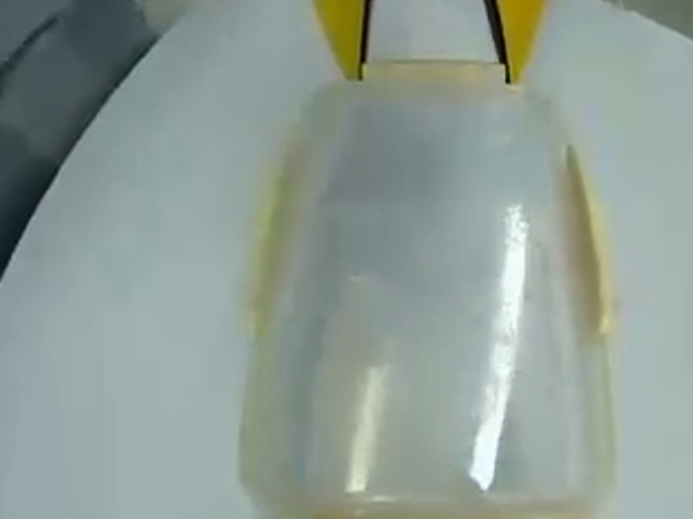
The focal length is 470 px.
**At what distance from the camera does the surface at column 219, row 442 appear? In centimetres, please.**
21.1 centimetres.

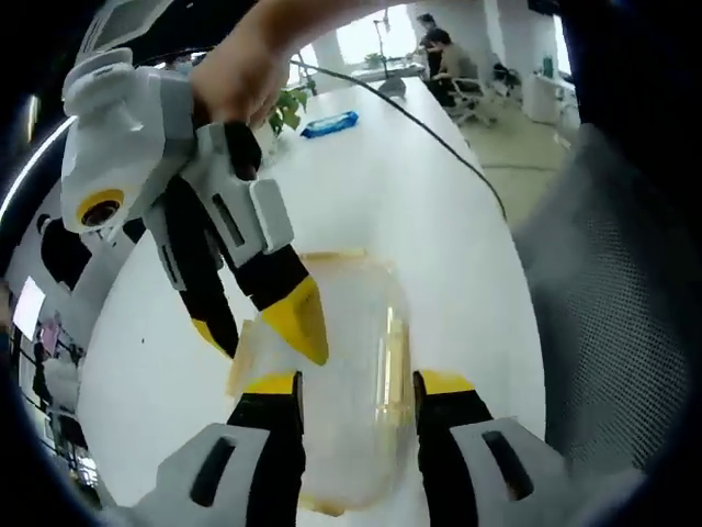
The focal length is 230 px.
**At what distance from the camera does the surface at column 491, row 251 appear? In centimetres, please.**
23.1 centimetres.

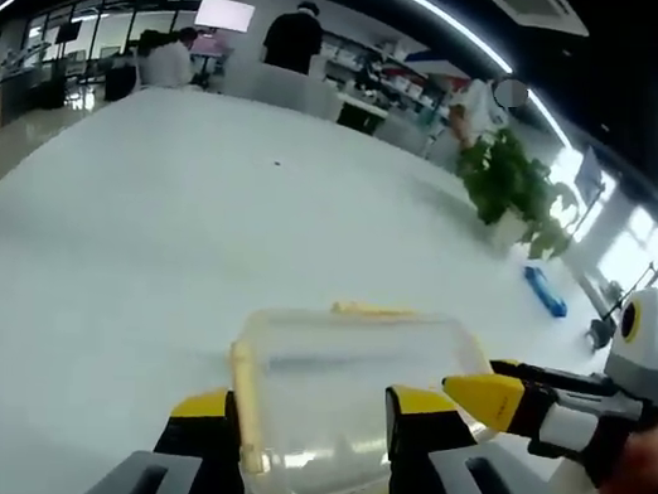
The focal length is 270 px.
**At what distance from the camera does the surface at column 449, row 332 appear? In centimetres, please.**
19.4 centimetres.

